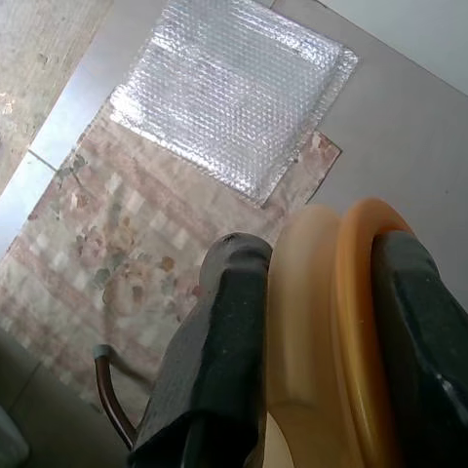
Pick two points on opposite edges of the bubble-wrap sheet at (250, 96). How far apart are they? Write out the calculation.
Physical span ≈ 32.8 cm
Edge pixels: (150, 37), (311, 132)
Span in pixels = √((311 - 150)² + (132 - 37)²) = 187 px
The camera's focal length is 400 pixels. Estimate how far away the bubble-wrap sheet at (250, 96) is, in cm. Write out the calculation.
Distance from the camera = focal length · physical span / span in pixels = 400 · 32.8 / 187 = 70.2 cm
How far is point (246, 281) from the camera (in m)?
0.072
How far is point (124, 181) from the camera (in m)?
0.701
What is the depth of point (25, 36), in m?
0.779
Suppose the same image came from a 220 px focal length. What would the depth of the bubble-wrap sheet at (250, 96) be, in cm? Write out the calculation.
Distance from the camera = focal length · physical span / span in pixels = 220 · 32.8 / 187 = 38.6 cm
